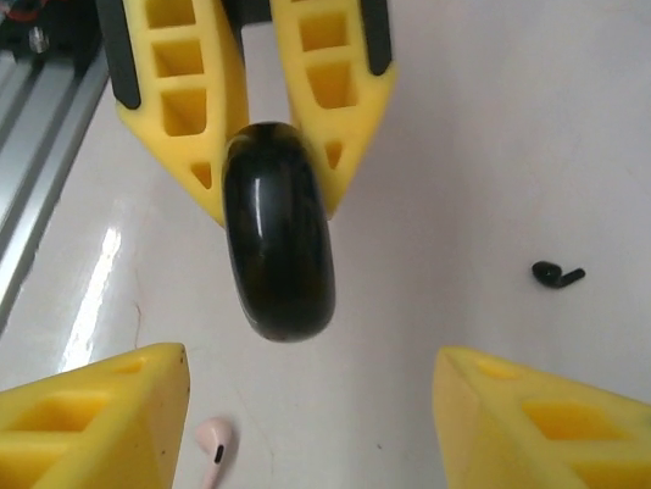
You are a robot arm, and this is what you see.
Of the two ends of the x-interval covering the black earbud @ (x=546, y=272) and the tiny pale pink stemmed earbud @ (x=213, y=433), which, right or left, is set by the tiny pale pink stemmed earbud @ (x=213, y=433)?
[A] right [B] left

[B] left

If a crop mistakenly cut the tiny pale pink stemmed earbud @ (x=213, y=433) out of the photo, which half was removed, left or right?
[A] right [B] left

[B] left

